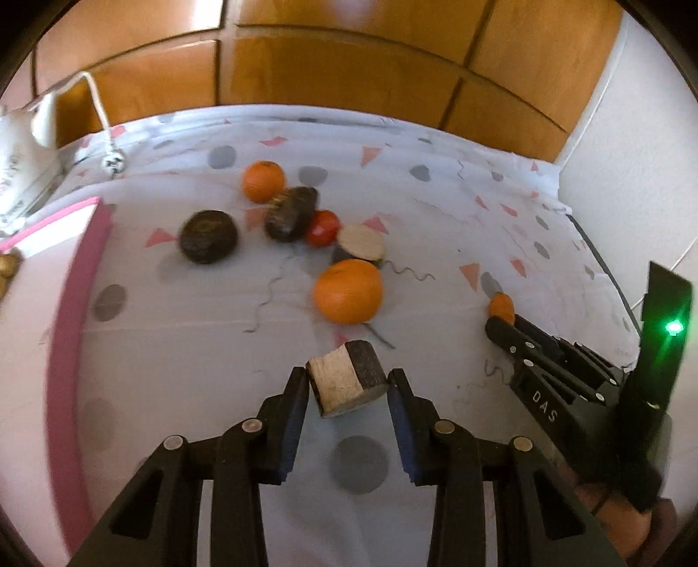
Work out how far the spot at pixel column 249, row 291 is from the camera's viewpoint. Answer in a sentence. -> The spot at pixel column 249, row 291 is at a depth of 0.162 m.
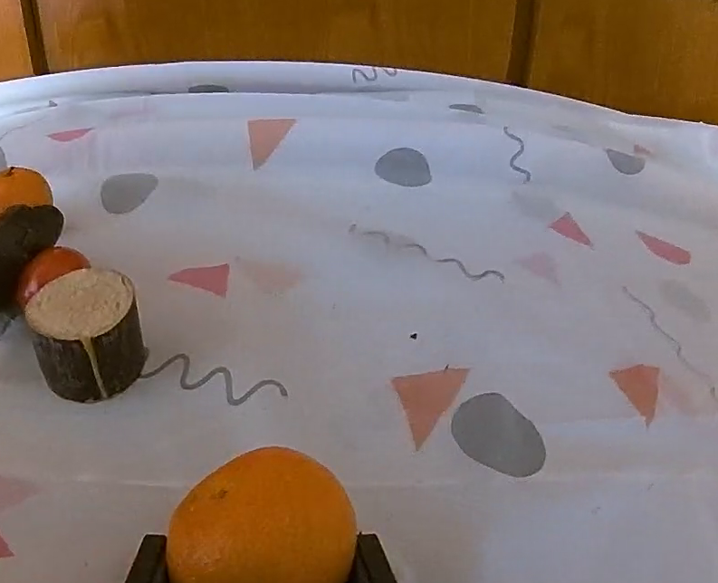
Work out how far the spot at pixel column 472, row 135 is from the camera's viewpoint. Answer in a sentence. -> The spot at pixel column 472, row 135 is at a depth of 0.292 m.
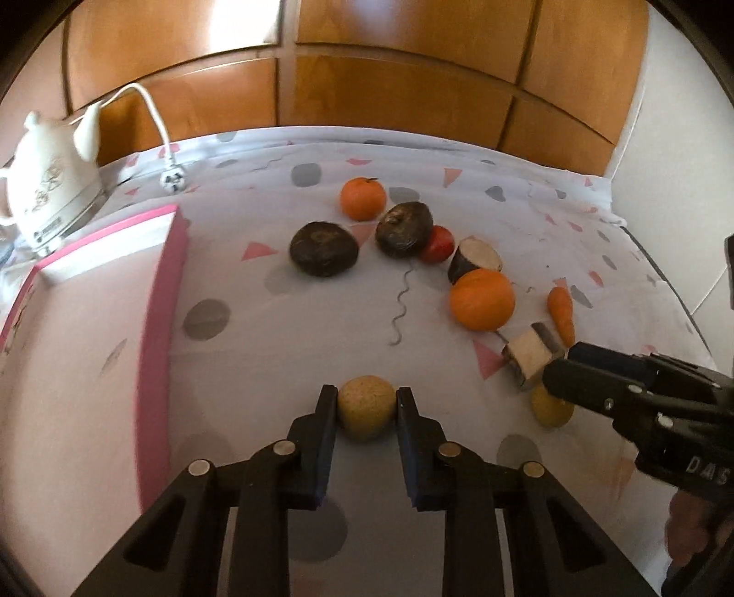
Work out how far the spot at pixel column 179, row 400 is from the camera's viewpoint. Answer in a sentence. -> The spot at pixel column 179, row 400 is at a depth of 0.111 m.
